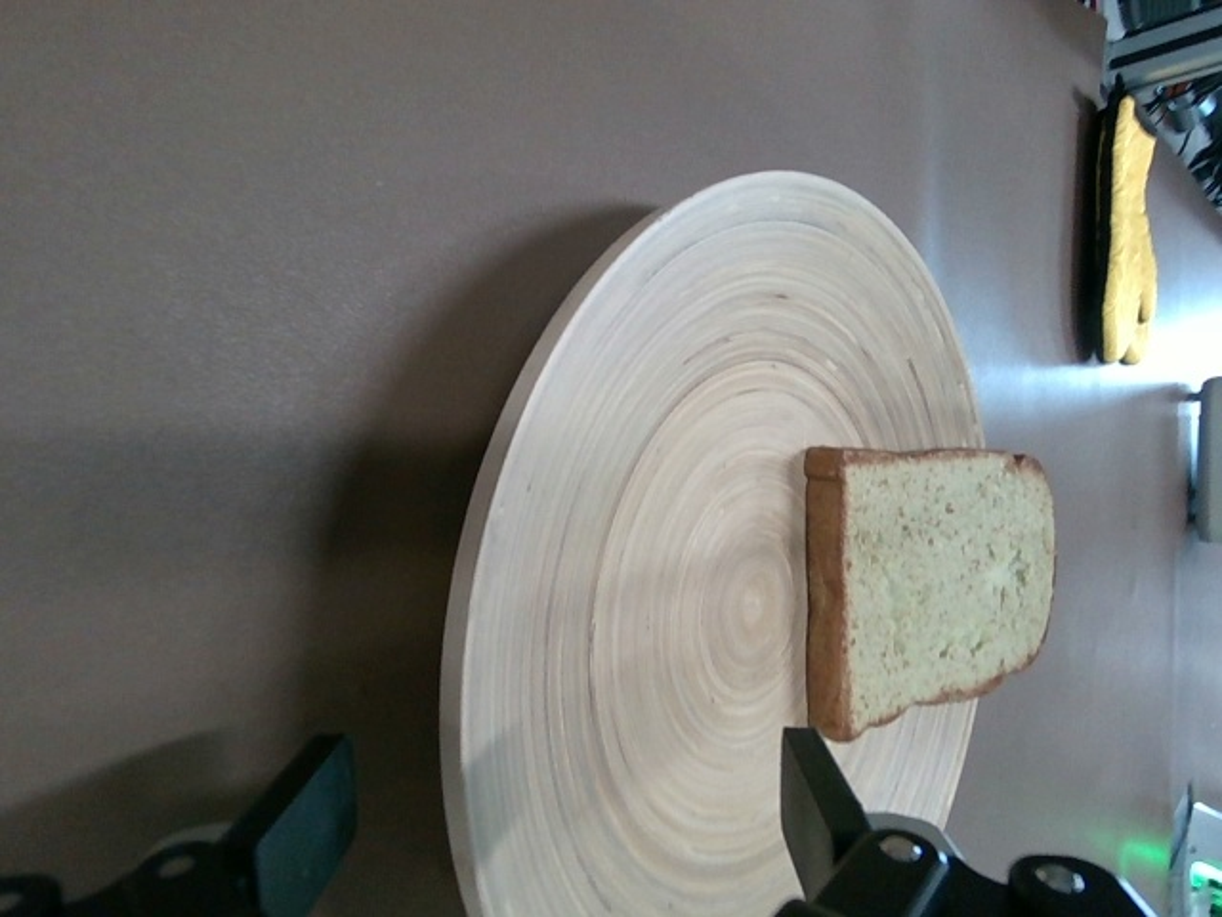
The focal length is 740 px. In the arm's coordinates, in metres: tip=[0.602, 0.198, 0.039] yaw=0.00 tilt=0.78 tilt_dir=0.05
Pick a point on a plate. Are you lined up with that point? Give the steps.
Plate: at (766, 323)
Spot straight below the gripper: (520, 724)
Gap right in the image ≈ 0.119 m
Gap up in the image ≈ 0.106 m
Image right, in the arm's axes = (cos(yaw), sin(yaw)) = (cos(0.00), sin(0.00)) = (1.000, 0.000)
Image up, in the arm's axes = (-sin(yaw), cos(yaw)) = (0.000, 1.000)
Move = gap right · image right + gap up · image up = 0.119 · (1.000, 0.000) + 0.106 · (0.000, 1.000) = (0.119, 0.106) m
Goal = tip + move = (0.602, 0.198) + (0.119, 0.106) = (0.721, 0.304) m
Distance to move = √(0.119² + 0.106²) = 0.159 m
Lined up (within 0.02 m)? 0.159 ≥ 0.02, so no
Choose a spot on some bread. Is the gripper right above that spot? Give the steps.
Bread: at (927, 543)
Spot straight below the gripper: (520, 724)
Gap right in the image ≈ 0.205 m
Gap up in the image ≈ 0.019 m
Image right, in the arm's axes = (cos(yaw), sin(yaw)) = (cos(0.00), sin(0.00)) = (1.000, 0.000)
Image up, in the arm's axes = (-sin(yaw), cos(yaw)) = (0.000, 1.000)
Move = gap right · image right + gap up · image up = 0.205 · (1.000, 0.000) + 0.019 · (0.000, 1.000) = (0.205, 0.019) m
Goal = tip + move = (0.602, 0.198) + (0.205, 0.019) = (0.807, 0.217) m
Distance to move = √(0.205² + 0.019²) = 0.206 m
Lined up (within 0.02 m)? 0.206 ≥ 0.02, so no
